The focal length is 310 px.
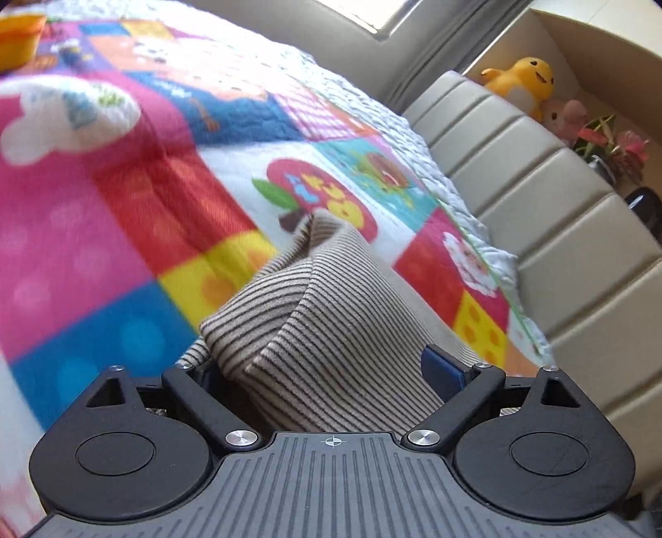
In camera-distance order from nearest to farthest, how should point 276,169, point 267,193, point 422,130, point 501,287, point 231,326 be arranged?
1. point 231,326
2. point 267,193
3. point 276,169
4. point 501,287
5. point 422,130

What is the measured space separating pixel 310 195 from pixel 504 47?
129.1 cm

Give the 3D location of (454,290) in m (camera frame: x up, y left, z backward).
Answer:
(-0.019, -0.142, -0.346)

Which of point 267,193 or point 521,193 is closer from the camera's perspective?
point 267,193

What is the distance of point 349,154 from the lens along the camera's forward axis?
0.442 m

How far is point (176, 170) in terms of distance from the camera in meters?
0.192

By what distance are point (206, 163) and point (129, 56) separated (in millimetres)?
271

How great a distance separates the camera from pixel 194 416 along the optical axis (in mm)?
68

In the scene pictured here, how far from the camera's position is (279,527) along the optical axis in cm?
3.7

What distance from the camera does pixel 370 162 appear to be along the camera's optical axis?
1.522 feet

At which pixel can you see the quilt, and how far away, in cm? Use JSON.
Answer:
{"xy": [103, 231], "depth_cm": 13.8}

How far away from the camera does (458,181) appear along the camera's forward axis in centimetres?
78.2

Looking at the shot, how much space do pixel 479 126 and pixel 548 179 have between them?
1.049 ft

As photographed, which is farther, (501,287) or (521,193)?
(521,193)

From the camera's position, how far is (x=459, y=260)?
40.7 centimetres

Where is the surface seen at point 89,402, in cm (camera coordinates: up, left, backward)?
(-3.7, 7.1, -6.3)

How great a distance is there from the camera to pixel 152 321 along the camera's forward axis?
5.17 inches

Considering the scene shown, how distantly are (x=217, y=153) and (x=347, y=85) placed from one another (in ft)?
2.809
